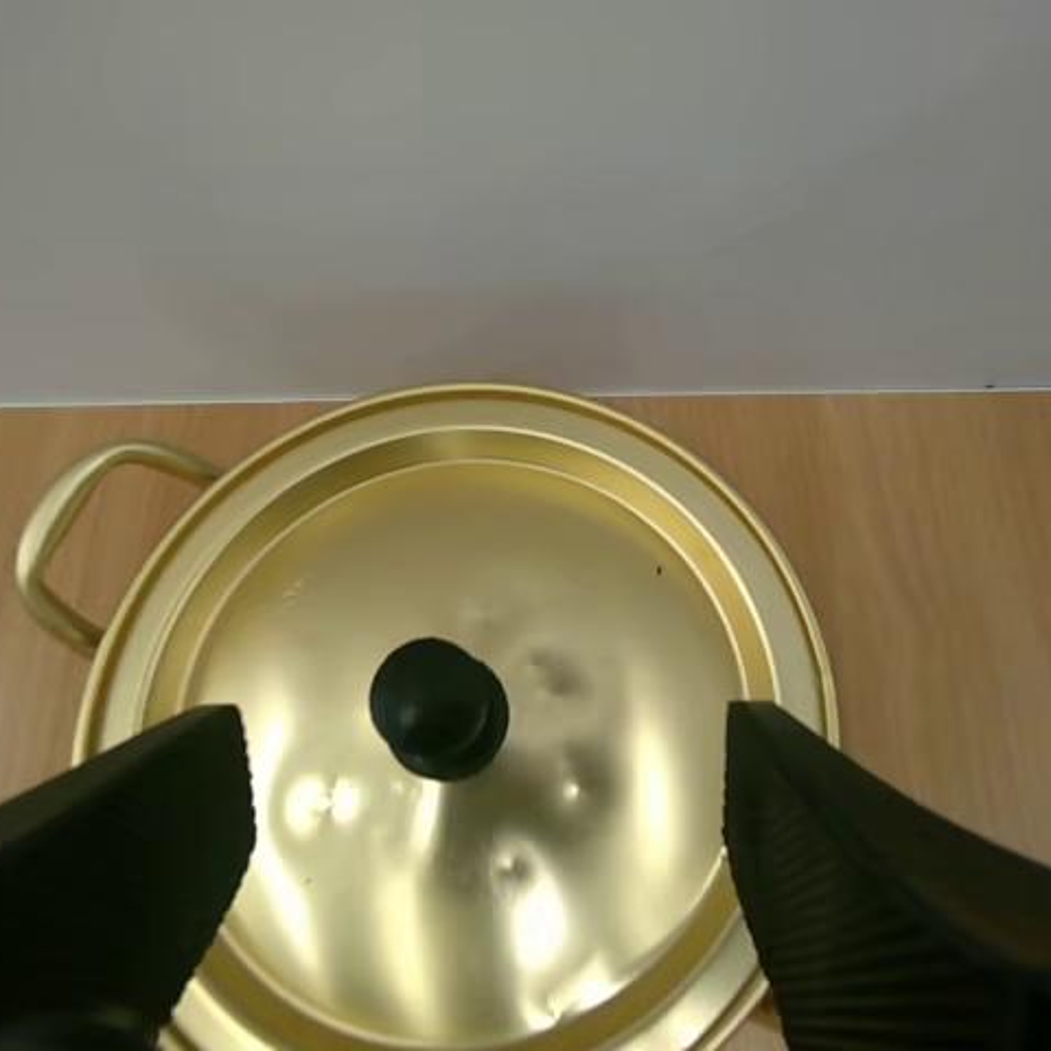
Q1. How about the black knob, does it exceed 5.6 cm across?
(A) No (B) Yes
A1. (A) No

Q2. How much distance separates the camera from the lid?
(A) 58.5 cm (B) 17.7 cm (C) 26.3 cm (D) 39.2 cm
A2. (B) 17.7 cm

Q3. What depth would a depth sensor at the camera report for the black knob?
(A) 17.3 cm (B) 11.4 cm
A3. (A) 17.3 cm

